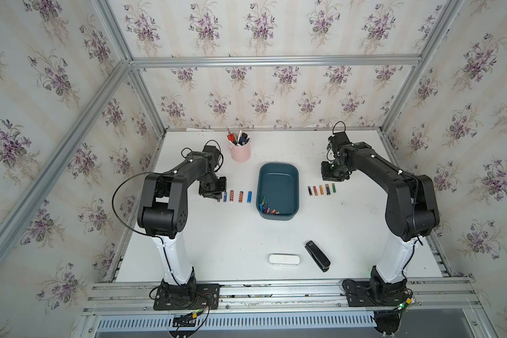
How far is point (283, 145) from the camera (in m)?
1.16
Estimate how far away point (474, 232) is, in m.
0.78
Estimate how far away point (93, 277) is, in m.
0.78
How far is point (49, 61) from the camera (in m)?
0.63
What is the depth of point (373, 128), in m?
1.27
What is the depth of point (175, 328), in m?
0.70
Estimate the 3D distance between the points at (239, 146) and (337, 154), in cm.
43.7
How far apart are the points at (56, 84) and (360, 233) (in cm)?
110.2
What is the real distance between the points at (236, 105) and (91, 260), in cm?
82.6
